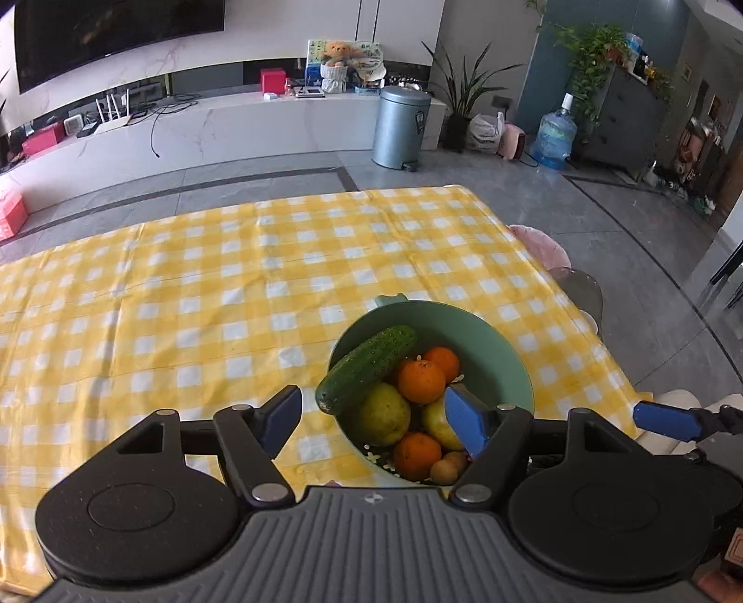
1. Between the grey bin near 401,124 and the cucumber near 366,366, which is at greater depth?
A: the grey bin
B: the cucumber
A
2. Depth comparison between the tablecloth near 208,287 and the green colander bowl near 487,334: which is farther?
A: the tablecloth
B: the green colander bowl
A
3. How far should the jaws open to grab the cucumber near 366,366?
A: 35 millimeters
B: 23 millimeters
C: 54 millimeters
A
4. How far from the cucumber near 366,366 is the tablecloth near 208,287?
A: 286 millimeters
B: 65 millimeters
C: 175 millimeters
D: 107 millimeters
A
